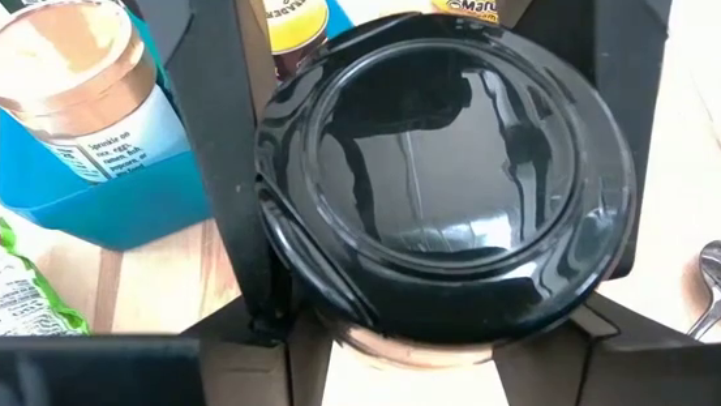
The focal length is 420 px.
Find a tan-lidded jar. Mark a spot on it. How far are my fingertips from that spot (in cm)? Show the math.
Where the fingertips would meet: pixel (410, 252), depth: about 10.9 cm
Tan-lidded jar: pixel (69, 64), depth: about 16.0 cm
Forward = object depth - fingertip depth = 16.0 - 10.9 = 5.1 cm
Right of the fingertips: about -12.5 cm
Down from the fingertips: about -6.3 cm
Distance = sqrt(forward^2 + right^2 + down^2) = sqrt(5.1^2 + (-12.5)^2 + (-6.3)^2) = 14.9 cm
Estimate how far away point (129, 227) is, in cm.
21.9
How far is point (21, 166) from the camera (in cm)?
19.4
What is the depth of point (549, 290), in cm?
5.4
